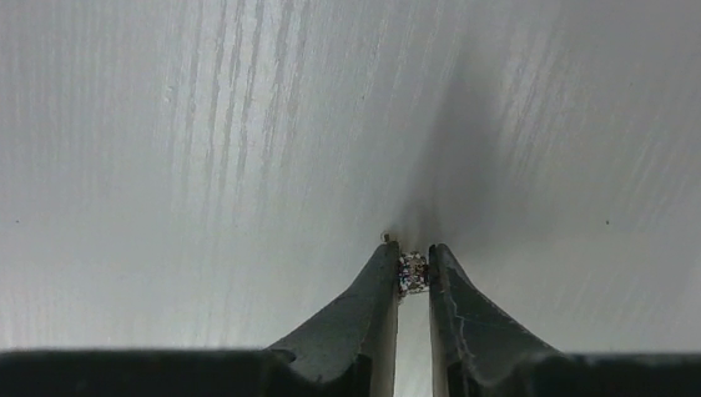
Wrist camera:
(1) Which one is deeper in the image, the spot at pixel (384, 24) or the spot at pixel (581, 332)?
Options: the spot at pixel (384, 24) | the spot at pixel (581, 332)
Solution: the spot at pixel (581, 332)
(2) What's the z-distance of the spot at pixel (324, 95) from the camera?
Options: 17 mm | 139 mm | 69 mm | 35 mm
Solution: 139 mm
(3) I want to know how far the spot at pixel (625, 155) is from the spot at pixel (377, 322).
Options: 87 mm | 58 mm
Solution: 87 mm
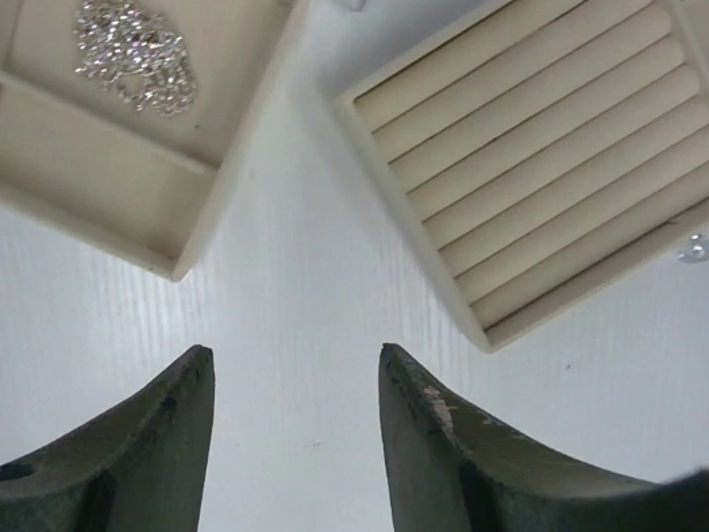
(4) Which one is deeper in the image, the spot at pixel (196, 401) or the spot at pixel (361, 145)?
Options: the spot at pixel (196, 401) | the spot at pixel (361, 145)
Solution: the spot at pixel (361, 145)
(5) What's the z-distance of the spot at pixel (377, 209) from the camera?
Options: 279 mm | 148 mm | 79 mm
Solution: 279 mm
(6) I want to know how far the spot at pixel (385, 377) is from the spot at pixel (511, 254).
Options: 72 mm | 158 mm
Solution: 158 mm
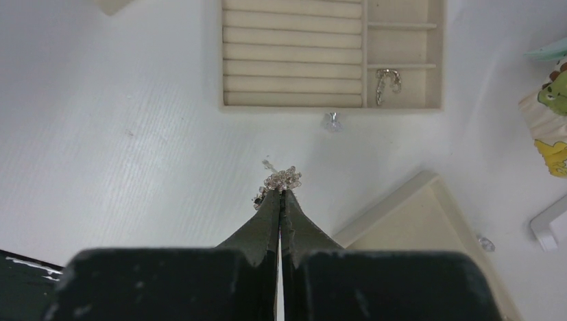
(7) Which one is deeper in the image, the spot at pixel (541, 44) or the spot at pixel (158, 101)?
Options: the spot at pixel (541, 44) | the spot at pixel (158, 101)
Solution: the spot at pixel (541, 44)
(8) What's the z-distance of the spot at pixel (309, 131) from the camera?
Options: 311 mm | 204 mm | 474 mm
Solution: 311 mm
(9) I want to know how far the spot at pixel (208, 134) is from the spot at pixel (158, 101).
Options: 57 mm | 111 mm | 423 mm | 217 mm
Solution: 57 mm
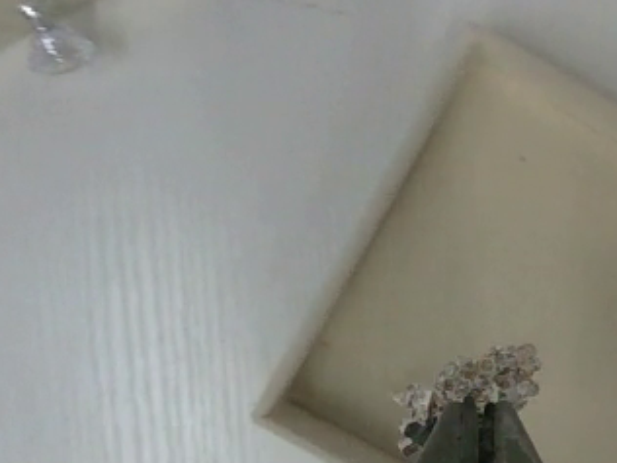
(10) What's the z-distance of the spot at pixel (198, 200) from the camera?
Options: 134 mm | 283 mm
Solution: 283 mm
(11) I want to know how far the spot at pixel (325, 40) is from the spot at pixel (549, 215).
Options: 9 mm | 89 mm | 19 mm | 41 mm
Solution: 89 mm
